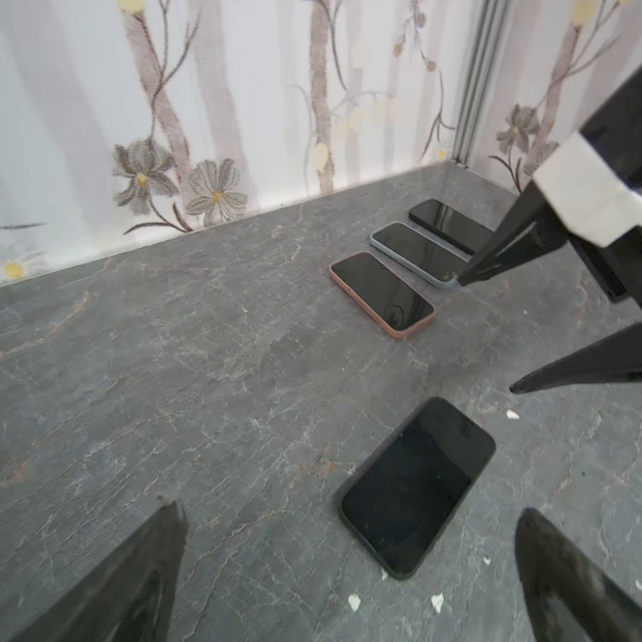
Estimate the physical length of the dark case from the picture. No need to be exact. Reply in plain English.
The longest side of the dark case is approximately 15 cm.
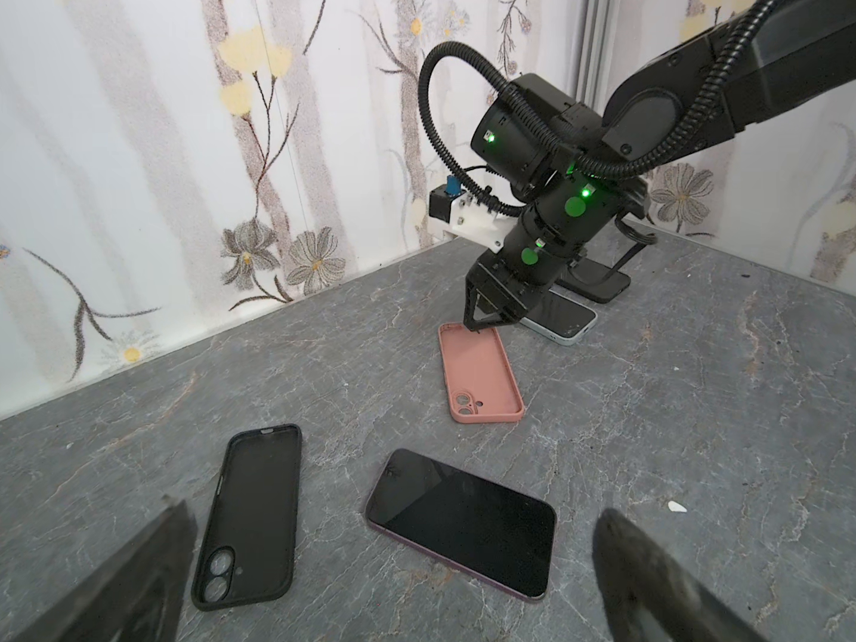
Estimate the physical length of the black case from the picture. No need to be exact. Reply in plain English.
The longest side of the black case is approximately 15 cm.
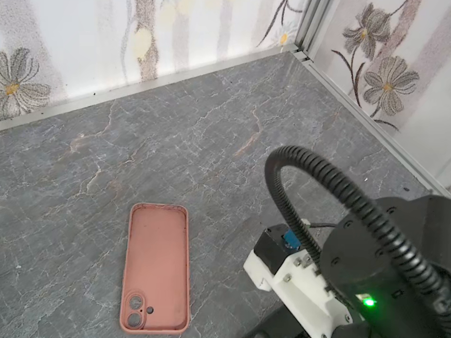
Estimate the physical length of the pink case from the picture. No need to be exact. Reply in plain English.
The longest side of the pink case is approximately 15 cm.
